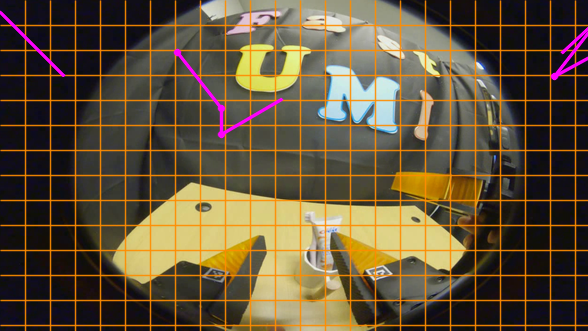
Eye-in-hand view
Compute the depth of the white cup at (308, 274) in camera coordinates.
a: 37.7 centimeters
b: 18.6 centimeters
b
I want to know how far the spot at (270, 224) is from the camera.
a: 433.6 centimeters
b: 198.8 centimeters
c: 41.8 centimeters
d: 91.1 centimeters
c
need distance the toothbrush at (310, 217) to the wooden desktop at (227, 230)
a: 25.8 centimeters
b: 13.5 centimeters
a
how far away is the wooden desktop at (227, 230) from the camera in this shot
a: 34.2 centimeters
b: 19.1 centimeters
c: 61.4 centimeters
a
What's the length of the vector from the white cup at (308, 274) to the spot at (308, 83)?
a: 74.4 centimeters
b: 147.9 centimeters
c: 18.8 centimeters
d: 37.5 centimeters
a
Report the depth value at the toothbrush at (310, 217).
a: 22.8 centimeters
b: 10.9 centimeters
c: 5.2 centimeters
a
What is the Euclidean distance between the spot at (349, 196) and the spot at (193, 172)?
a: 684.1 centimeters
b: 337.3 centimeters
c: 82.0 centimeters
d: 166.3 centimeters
c
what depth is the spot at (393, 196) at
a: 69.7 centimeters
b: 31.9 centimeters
a
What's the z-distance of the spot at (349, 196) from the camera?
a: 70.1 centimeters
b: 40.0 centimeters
a
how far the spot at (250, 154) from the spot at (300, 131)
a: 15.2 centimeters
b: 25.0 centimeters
b
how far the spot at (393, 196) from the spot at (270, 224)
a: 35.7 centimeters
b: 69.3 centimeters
b
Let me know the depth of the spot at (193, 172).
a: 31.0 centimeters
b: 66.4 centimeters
b
